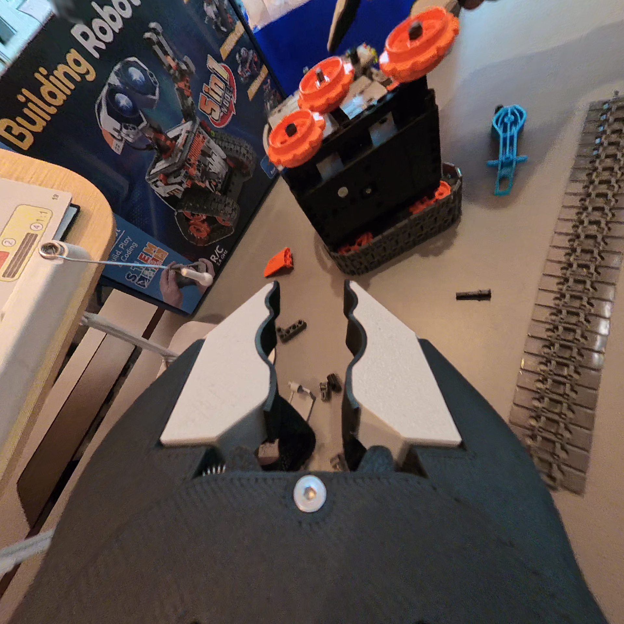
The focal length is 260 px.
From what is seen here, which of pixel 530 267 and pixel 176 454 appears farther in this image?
pixel 530 267

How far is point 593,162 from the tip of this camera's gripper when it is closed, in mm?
252

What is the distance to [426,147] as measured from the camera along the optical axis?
0.588 ft

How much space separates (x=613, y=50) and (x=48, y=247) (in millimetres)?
475

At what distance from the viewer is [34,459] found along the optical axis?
0.385 metres

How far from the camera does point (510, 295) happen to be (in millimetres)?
200

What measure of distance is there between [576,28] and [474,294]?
0.302m

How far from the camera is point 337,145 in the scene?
16.7 cm

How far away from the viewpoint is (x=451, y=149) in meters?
0.272

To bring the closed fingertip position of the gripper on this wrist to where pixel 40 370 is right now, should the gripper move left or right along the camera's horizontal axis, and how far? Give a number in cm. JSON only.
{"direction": "left", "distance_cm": 15.6}

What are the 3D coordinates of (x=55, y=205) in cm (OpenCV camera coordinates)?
(-16.9, -7.0, 17.2)

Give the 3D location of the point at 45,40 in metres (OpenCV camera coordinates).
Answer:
(-0.199, -0.203, 0.196)

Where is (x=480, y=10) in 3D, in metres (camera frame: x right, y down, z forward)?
(0.210, -0.377, 0.327)

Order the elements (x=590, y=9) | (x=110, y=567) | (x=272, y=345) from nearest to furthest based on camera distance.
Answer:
(x=110, y=567), (x=272, y=345), (x=590, y=9)

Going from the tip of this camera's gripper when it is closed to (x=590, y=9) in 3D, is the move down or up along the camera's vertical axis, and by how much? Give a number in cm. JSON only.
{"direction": "up", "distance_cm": 28.3}

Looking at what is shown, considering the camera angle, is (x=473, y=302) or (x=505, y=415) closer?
(x=505, y=415)

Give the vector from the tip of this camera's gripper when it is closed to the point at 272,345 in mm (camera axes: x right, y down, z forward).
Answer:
(-17, 30, -41)

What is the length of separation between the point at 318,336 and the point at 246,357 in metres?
0.176

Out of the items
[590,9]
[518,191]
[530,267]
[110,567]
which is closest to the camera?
[110,567]

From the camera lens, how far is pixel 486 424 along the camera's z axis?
65 mm

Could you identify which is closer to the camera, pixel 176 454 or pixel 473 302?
pixel 176 454

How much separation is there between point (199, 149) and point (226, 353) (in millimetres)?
300

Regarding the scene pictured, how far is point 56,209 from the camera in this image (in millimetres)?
171

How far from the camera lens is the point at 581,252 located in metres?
0.189

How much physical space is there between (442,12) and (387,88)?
0.037m

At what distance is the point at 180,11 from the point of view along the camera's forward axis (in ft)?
0.807

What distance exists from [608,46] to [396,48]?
26.5cm
